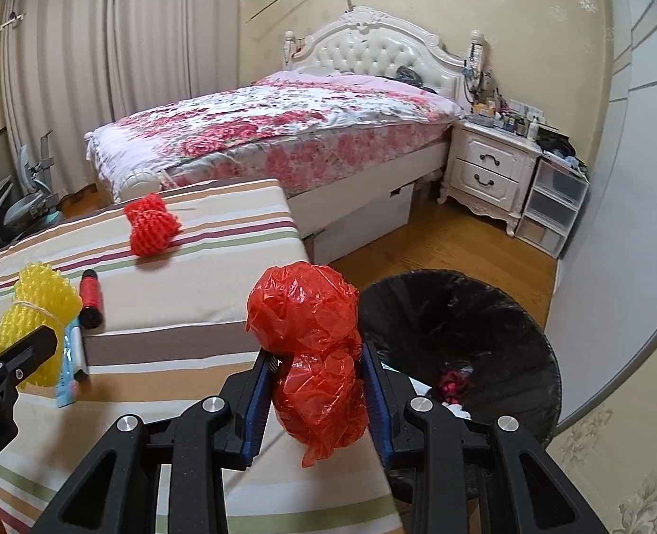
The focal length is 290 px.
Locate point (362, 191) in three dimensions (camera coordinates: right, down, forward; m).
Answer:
(0.134, -0.296, 1.119)

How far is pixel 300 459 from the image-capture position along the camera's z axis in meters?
0.13

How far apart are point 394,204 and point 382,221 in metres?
0.11

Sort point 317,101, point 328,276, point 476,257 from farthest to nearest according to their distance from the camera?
point 476,257, point 317,101, point 328,276

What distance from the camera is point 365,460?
0.436 feet

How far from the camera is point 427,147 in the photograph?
4.446ft

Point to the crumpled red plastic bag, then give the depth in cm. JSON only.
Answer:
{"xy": [304, 313], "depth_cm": 10.1}

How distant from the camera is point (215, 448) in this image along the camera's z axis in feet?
0.19

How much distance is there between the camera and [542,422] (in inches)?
8.11

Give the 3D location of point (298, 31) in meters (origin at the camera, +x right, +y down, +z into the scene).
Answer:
(-0.270, -2.333, 2.184)

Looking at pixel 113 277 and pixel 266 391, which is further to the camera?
pixel 113 277

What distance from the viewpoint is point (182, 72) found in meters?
2.16

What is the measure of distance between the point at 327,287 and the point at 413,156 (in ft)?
4.47

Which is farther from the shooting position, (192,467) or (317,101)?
(317,101)

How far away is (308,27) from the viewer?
2107 mm

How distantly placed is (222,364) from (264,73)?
3.44 meters

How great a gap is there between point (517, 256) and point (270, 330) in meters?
1.66

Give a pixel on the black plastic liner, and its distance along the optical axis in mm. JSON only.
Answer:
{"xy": [461, 346], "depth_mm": 380}

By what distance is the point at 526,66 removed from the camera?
122.2 centimetres
